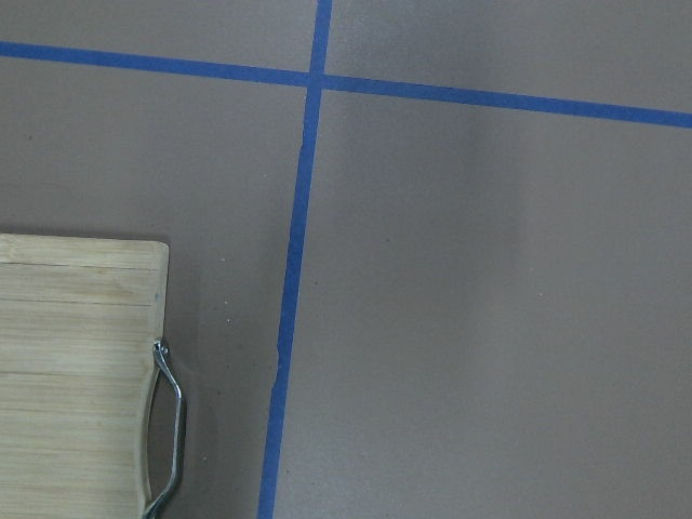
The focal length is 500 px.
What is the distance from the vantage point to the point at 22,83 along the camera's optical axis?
343 millimetres

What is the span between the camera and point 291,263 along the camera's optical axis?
33.8cm

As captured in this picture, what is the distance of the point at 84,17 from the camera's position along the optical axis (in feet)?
1.141

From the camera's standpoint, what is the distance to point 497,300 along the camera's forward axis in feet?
1.115

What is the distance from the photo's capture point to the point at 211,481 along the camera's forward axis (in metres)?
0.325

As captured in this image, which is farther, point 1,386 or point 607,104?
point 607,104

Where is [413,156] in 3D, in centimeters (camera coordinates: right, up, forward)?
(4.7, 7.0, 34.6)

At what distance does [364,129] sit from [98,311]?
21.3 centimetres

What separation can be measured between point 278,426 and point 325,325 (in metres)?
0.073

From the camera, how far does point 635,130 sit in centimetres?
35.1

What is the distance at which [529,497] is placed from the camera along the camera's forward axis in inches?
13.00

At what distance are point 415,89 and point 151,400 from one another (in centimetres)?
27.6

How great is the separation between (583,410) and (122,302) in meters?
0.312

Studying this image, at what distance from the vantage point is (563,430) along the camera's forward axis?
0.334 m

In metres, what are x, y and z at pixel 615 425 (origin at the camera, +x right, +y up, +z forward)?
(0.182, -0.113, 0.335)

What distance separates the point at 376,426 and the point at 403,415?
1.9 cm

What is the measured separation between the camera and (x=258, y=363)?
13.08 inches

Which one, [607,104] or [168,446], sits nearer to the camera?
[168,446]

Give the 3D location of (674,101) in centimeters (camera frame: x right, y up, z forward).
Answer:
(23.3, 11.2, 35.3)

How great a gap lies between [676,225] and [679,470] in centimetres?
16.7
